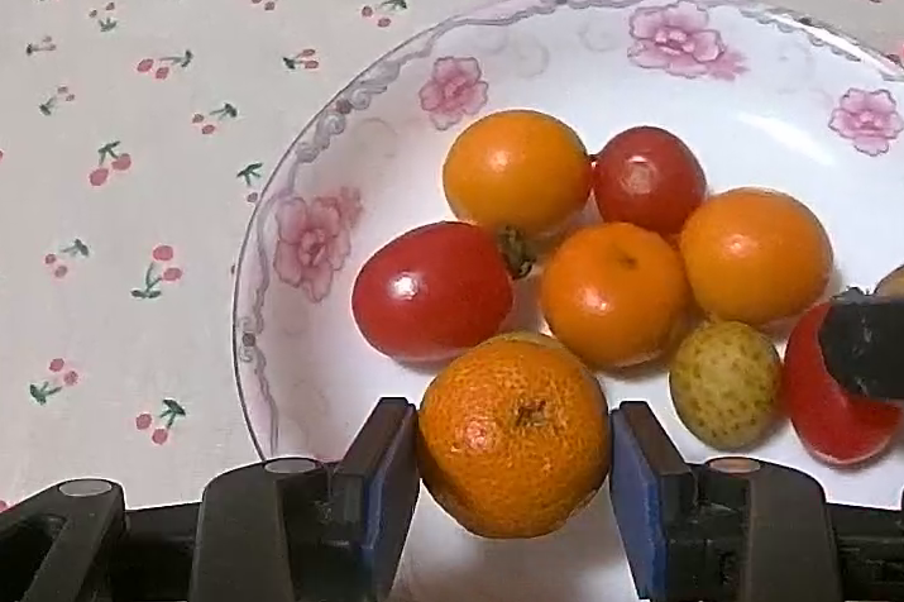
<question>Suppose a robot must pull the cherry-print cloth at pixel 17,323, not push it, so it ends up further off-centre in the image. Which side of the cherry-print cloth at pixel 17,323 should the gripper hold, left or right?</question>
<answer>left</answer>
<question>If the cherry-print cloth at pixel 17,323 gets towed away from the middle of the image, which side goes first, left or right?</question>
<answer>left</answer>
